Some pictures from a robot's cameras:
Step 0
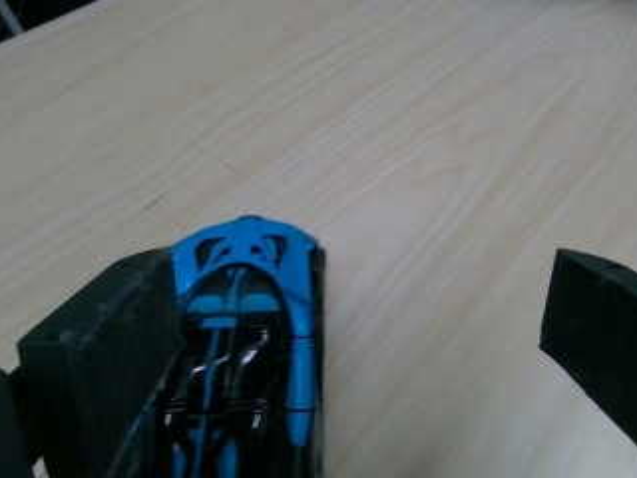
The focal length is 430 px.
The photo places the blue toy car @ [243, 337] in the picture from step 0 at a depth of 6 inches.
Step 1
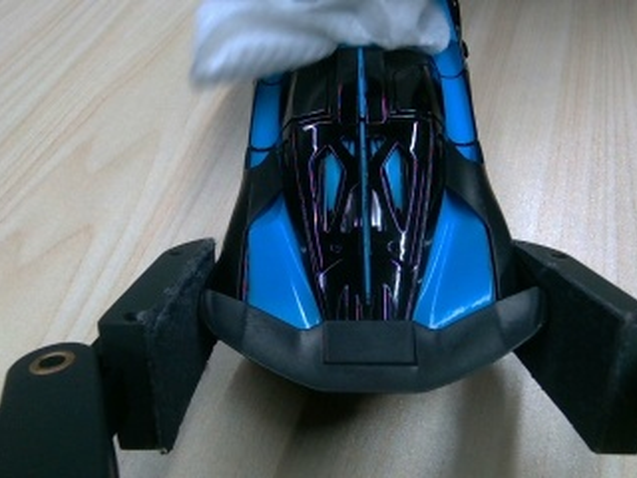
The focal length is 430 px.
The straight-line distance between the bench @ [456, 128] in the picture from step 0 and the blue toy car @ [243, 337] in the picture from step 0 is 7 inches.
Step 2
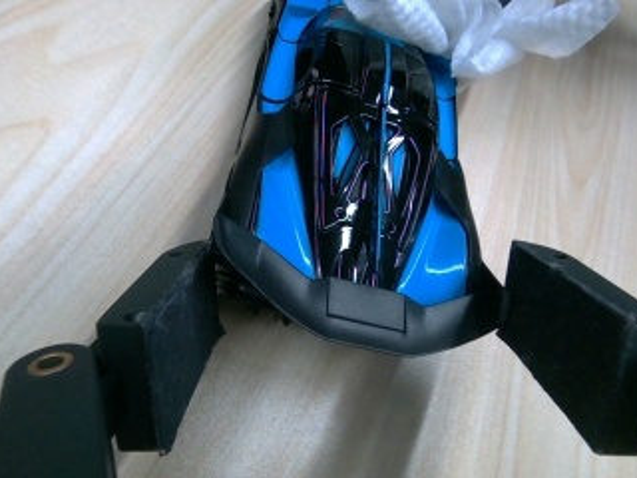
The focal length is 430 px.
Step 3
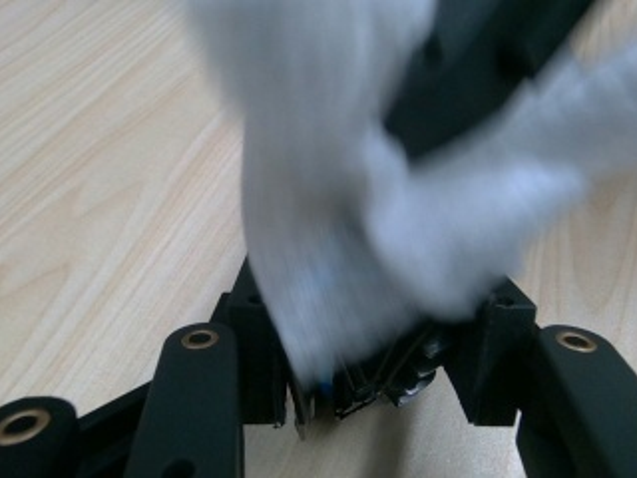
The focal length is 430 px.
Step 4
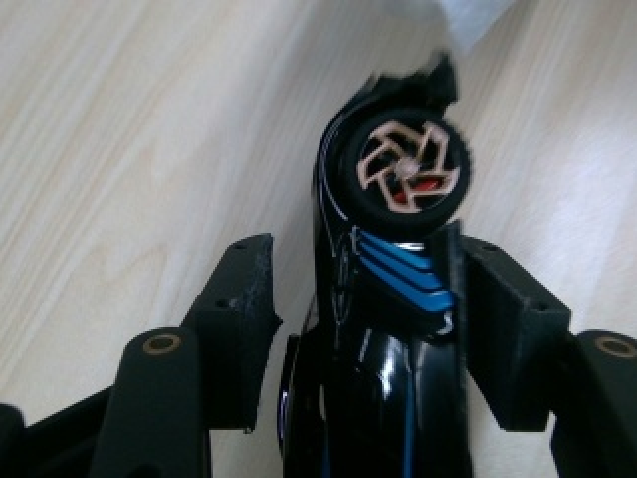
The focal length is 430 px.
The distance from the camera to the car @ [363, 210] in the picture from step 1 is 3 inches.
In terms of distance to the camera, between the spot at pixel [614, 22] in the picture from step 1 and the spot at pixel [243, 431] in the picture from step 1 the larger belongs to the spot at pixel [614, 22] in the picture from step 1.
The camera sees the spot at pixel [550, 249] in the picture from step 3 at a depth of 6 inches.
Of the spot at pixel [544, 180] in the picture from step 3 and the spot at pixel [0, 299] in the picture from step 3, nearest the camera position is the spot at pixel [544, 180] in the picture from step 3.
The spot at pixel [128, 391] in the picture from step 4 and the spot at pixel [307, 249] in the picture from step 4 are 3 inches apart.
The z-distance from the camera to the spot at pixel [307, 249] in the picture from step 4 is 5 inches.
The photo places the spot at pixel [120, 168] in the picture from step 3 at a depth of 7 inches.
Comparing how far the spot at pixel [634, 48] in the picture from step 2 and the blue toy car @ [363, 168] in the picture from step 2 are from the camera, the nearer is the blue toy car @ [363, 168] in the picture from step 2.
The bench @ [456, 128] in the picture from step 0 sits 10 inches from the camera.
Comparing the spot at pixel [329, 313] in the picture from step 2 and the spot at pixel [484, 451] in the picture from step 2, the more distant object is the spot at pixel [484, 451] in the picture from step 2.
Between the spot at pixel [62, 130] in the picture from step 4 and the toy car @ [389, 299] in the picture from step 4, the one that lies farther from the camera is the spot at pixel [62, 130] in the picture from step 4.
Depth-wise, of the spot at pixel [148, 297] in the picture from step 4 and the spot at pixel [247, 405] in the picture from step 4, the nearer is the spot at pixel [247, 405] in the picture from step 4.
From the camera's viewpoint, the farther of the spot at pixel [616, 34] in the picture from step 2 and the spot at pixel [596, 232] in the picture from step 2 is the spot at pixel [616, 34] in the picture from step 2.
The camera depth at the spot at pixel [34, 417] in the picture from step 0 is 2 inches.
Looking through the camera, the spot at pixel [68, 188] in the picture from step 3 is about 7 inches away.
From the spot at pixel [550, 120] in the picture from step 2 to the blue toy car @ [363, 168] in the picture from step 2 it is 5 inches.
